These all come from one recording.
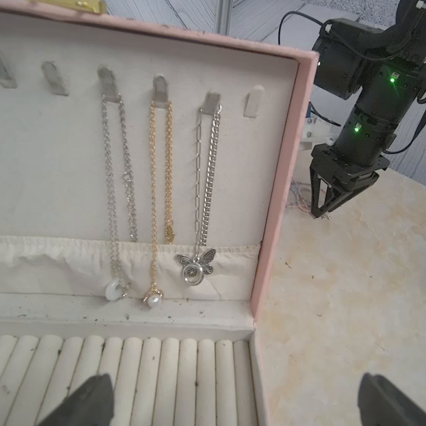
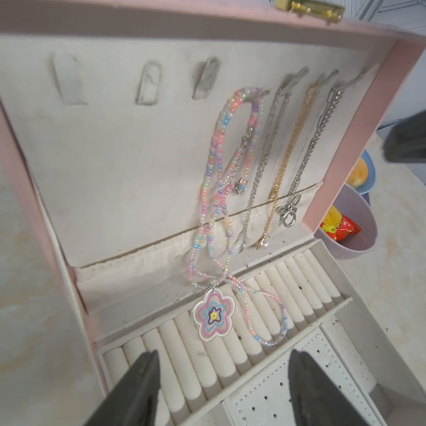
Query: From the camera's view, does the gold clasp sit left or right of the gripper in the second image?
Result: Right.
